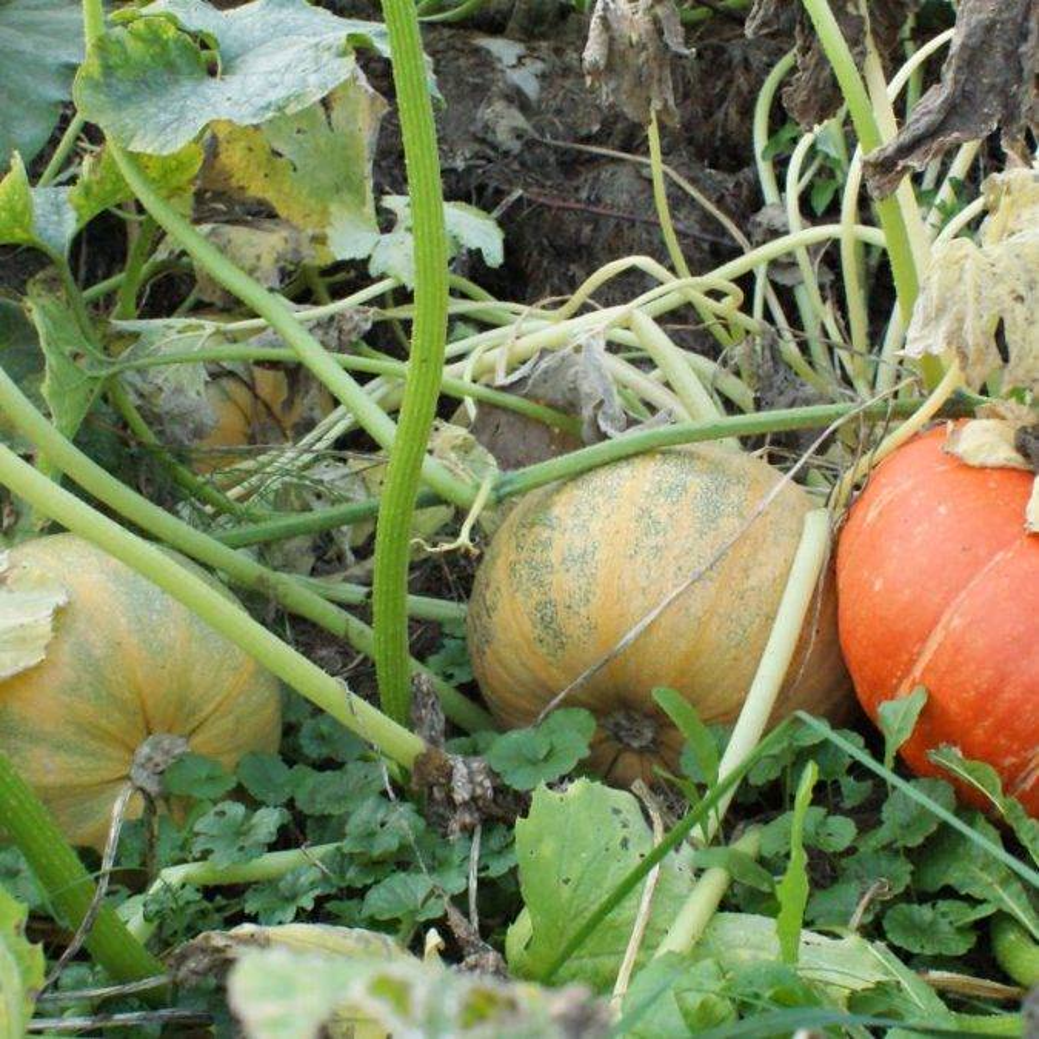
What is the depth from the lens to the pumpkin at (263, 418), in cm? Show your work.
Opposite edges: (193, 458), (334, 401)
True span across the view: about 10.8 cm
Span in the image = sqrt((334 - 193)^2 + (458 - 401)^2) = 152 px
Focal length: about 2940 px
Depth = focal length * true span / span in the image = 2940 * 10.8 / 152 = 208.9 cm
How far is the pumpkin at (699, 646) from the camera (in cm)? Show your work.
Opposite edges: (479, 689), (830, 570)
True span across the view: about 21.9 cm
Span in the image = sqrt((830 - 479)^2 + (689 - 570)^2) = 371 px
Depth = focal length * true span / span in the image = 2940 * 21.9 / 371 = 173.5 cm
